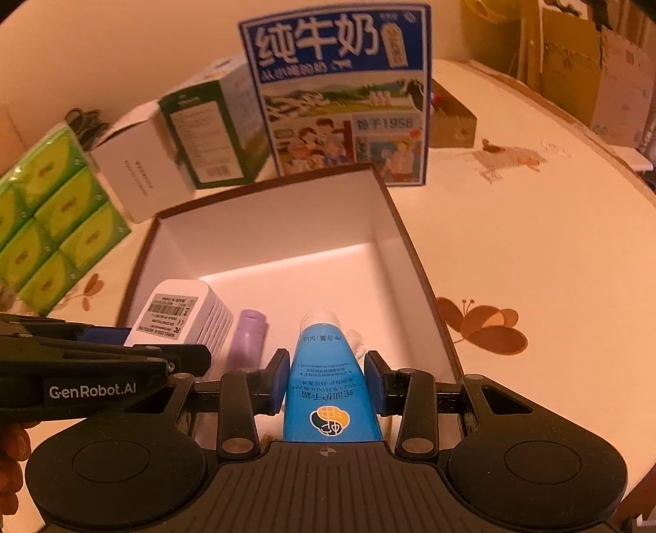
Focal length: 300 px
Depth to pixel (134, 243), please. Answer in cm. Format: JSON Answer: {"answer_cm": 46.6}
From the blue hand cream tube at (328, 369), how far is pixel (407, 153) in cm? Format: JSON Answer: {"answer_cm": 37.2}
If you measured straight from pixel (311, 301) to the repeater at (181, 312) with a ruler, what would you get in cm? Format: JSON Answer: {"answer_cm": 18.2}
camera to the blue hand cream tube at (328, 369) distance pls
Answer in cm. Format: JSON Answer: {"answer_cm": 12.0}
